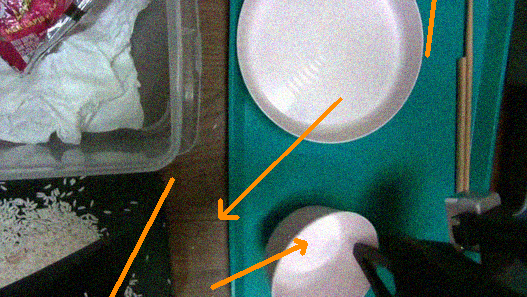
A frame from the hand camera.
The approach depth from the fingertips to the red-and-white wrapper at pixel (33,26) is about 0.156 m.
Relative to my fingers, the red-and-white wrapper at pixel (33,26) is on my left.
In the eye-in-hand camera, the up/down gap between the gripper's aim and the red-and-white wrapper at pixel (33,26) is 0.068 m up.
